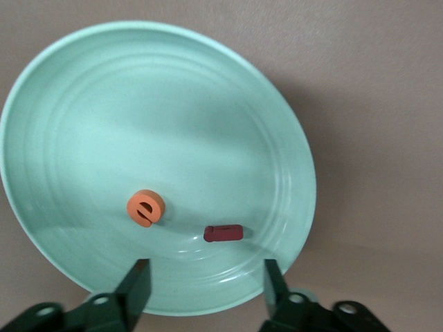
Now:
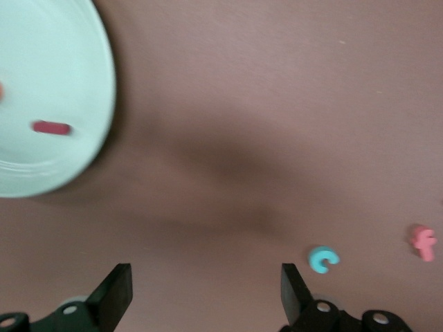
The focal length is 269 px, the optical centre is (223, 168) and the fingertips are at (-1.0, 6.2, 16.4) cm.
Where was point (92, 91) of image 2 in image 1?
[266, 186]
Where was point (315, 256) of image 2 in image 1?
out of view
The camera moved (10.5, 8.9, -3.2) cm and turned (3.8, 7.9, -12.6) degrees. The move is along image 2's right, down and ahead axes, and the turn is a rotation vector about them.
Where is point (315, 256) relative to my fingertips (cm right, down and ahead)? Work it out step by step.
Same point in image 1: out of view, so can't triangulate
Depth by eye ~ 24.7 cm
Right of the camera = (x - centre x) * depth / focal length = (315 - 223) * 24.7 / 269 = 8.4 cm
Down from the camera = (y - centre y) * depth / focal length = (256 - 168) * 24.7 / 269 = 8.1 cm
Offset = (right, down, depth) - fingertips = (8.4, 8.1, 24.7) - (-1.0, 6.2, 16.4) = (9.4, 1.9, 8.3) cm
Between the fingers? no
